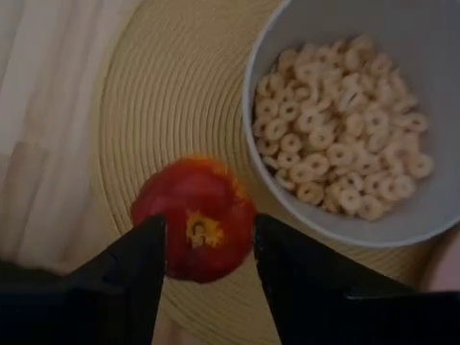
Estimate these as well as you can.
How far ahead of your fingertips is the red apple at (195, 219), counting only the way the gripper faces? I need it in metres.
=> 0.042
